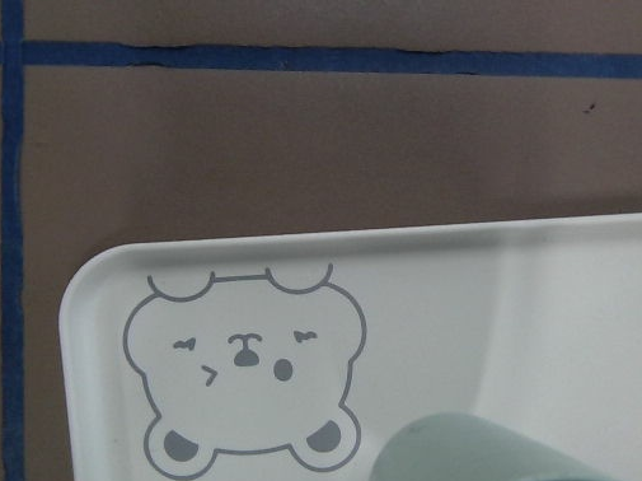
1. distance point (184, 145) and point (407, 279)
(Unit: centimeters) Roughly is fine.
11cm
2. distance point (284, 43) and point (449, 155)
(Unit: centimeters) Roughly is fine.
8cm
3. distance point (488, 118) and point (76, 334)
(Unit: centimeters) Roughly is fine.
19cm
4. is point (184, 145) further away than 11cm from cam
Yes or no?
yes
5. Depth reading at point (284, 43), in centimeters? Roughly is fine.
25cm
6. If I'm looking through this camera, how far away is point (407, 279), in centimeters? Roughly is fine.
25cm
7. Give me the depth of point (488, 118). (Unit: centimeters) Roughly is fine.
25cm
